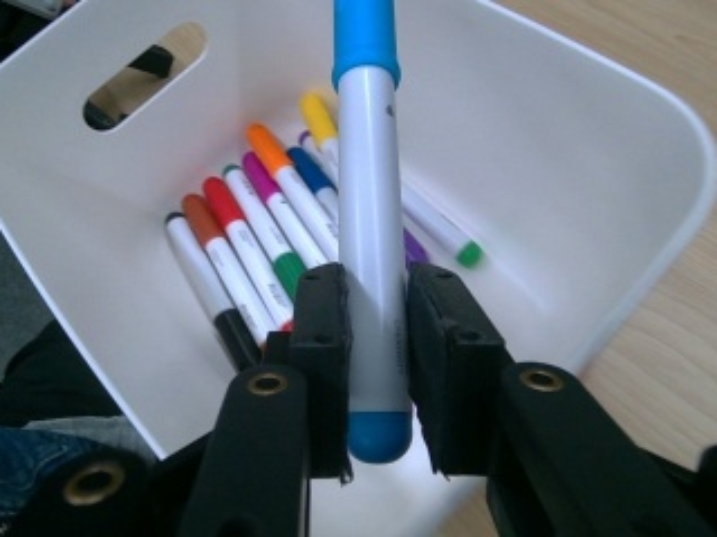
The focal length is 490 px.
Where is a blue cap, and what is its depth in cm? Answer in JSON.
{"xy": [366, 41], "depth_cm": 13.2}
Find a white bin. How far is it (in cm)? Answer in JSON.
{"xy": [644, 135], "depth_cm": 16.1}
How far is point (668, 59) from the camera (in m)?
0.324
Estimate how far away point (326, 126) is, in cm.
31.2
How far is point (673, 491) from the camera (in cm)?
5.1
